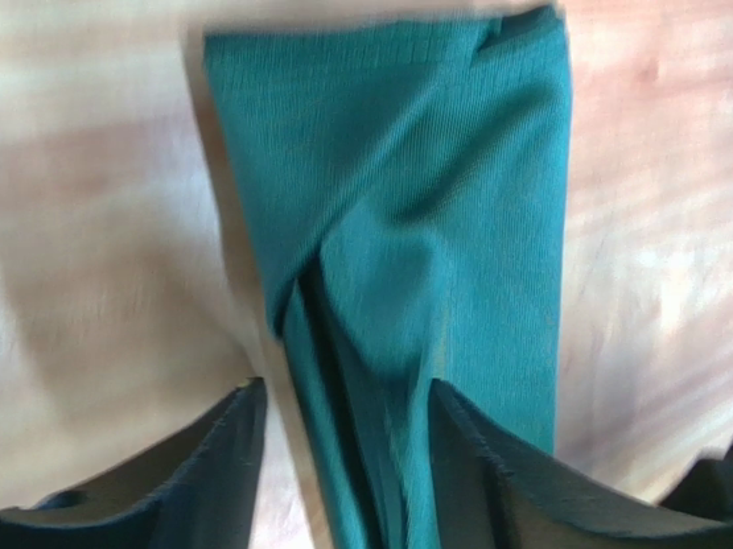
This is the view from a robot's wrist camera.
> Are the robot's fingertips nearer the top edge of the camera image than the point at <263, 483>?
Yes.
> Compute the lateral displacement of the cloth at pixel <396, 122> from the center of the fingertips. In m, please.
Right by 0.013m.
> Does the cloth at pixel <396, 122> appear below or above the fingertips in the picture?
Above.
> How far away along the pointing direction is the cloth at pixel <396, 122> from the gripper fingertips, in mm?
51mm.
